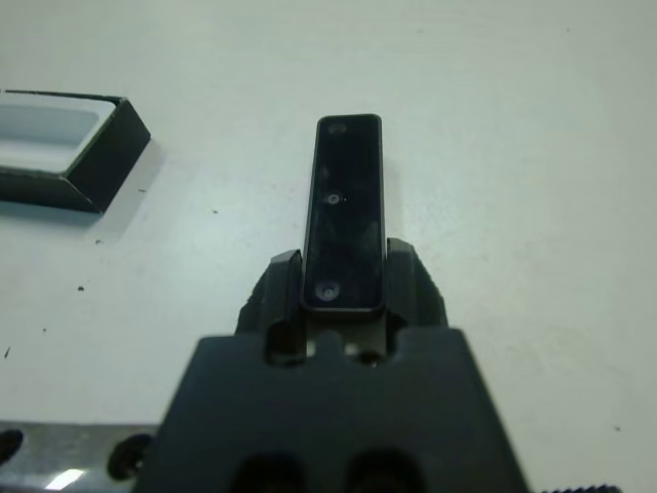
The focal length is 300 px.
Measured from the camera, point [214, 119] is 6.1 inches away.
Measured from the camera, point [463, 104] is 6.3 inches away.
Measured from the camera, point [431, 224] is 5.0 inches away.
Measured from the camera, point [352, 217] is 4.0 inches away.
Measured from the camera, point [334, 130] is 4.9 inches away.
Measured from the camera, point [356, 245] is 3.8 inches away.
